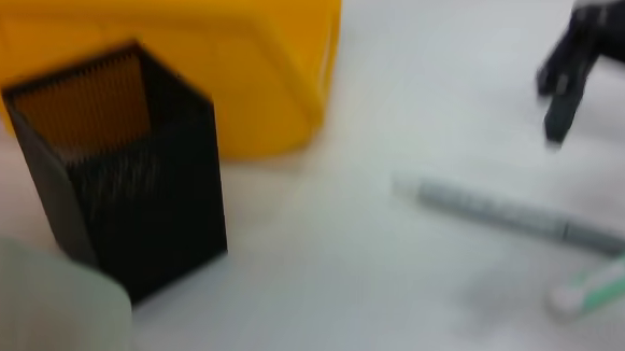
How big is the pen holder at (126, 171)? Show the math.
Real size ≈ 12.2 cm
Edge pixels: (90, 57), (175, 280)
Size in the image = √((175 − 90)² + (280 − 57)²) = 239 px
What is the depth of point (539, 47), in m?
0.521
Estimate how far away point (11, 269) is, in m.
0.305
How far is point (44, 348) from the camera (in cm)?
30.7
